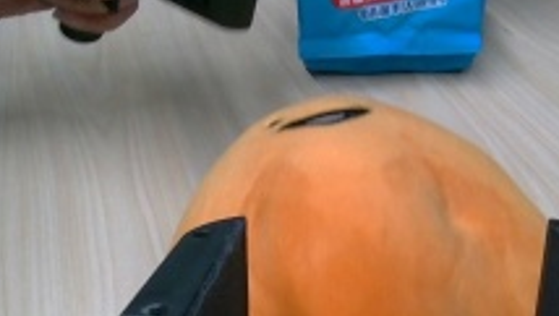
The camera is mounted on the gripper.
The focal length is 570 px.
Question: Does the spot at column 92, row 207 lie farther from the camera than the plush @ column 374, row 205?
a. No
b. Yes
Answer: b. Yes

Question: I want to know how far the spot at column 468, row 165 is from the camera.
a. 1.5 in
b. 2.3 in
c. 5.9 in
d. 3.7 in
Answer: c. 5.9 in

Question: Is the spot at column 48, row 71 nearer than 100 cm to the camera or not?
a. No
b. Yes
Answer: b. Yes

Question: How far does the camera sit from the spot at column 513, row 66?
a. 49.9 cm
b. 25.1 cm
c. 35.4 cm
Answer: c. 35.4 cm

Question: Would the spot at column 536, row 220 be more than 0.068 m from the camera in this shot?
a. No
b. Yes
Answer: b. Yes

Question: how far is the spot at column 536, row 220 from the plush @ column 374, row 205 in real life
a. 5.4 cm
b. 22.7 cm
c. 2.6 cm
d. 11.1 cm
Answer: a. 5.4 cm

